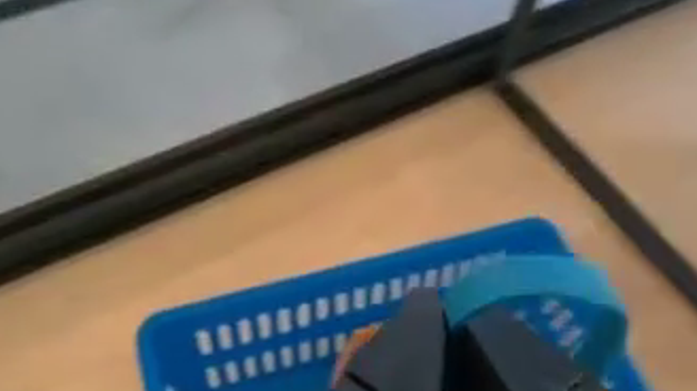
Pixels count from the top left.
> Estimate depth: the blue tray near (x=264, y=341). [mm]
About 249 millimetres
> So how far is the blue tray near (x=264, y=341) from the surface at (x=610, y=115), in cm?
About 23.4 centimetres
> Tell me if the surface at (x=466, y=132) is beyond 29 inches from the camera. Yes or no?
No
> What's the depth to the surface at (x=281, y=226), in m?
About 0.315 metres
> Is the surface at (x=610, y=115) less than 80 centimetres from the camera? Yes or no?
Yes
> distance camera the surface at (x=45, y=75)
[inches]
About 58.6 inches
